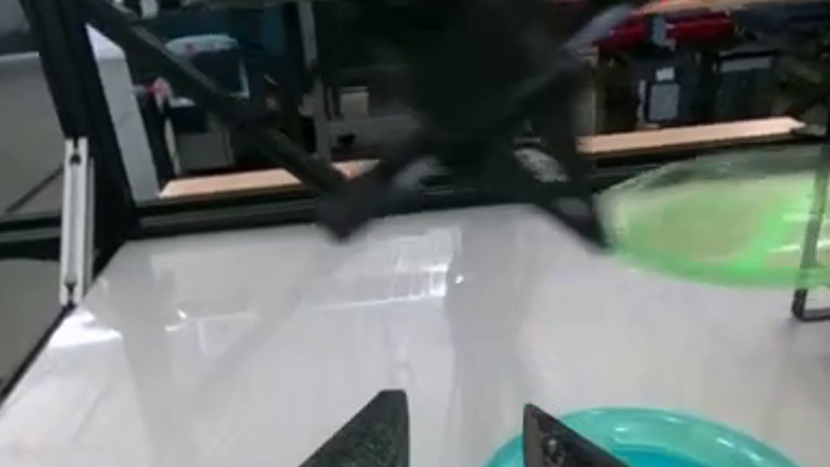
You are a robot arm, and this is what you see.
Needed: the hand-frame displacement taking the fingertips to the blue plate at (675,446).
Right: 13.0 cm; down: 13.5 cm; forward: 20.1 cm

